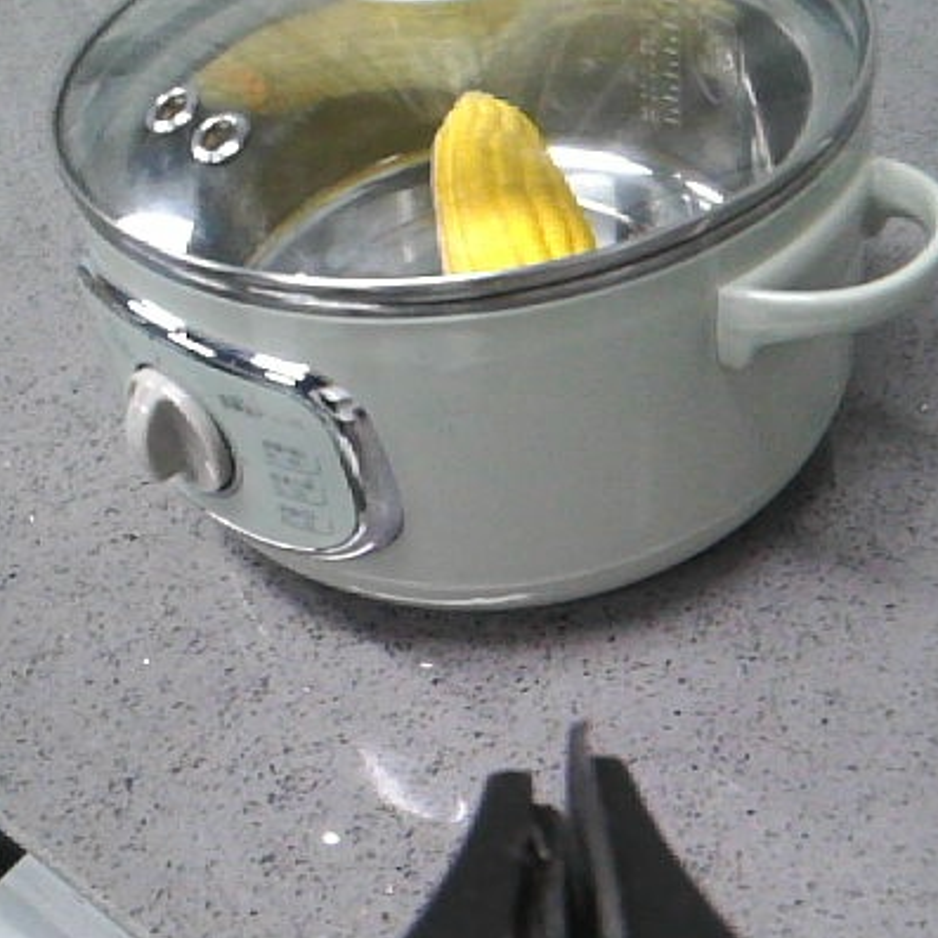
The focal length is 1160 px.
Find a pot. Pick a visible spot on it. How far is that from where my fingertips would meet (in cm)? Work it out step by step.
Where the fingertips would meet: pixel (568, 856), depth ≈ 11.7 cm
Pot: pixel (546, 450), depth ≈ 30.4 cm
Ahead = object depth - fingertip depth = 30.4 - 11.7 = 18.7 cm
Right of the fingertips ≈ -0.1 cm
Down from the fingertips ≈ -5.5 cm
Distance = sqrt(ahead^2 + right^2 + down^2) = sqrt(18.7^2 + (-0.1)^2 + (-5.5)^2) = 19.5 cm
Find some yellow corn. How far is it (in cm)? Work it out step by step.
Position in the image: (504, 197)
Edge pixels: (434, 192), (559, 167)
Span in pixels = sqrt((559 - 434)^2 + (192 - 167)^2) = 127 px
Real span ≈ 4.3 cm
Depth = focal length * real span / span in pixels = 1160 * 4.3 / 127 = 39.3 cm
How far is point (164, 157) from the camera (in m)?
0.366
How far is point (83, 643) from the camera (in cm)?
38.9
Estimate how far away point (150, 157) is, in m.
0.359
